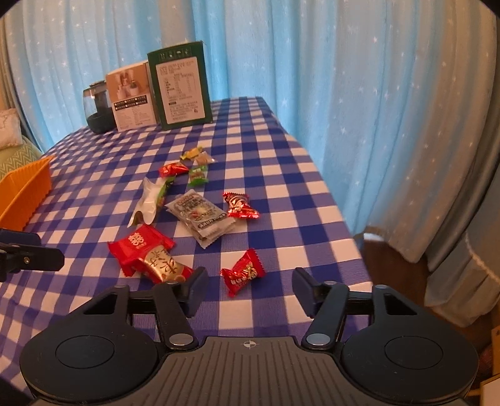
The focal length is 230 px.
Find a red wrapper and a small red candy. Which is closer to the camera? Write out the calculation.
Red wrapper: at (249, 268), depth ≈ 19.7 cm
Small red candy: at (176, 168), depth ≈ 34.7 cm
Compare the depths: 19.7 < 34.7
Answer: red wrapper
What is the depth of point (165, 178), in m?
0.353
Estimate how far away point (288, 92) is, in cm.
74.8
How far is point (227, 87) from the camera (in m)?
0.737
